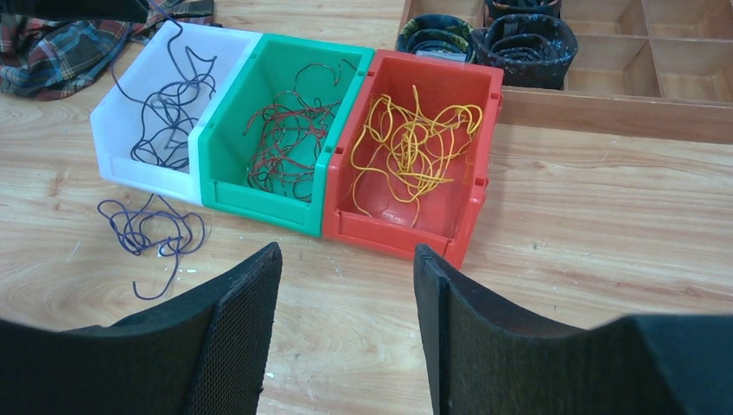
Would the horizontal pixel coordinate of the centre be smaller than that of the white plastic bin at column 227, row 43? no
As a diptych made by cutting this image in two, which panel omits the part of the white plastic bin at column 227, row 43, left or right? right
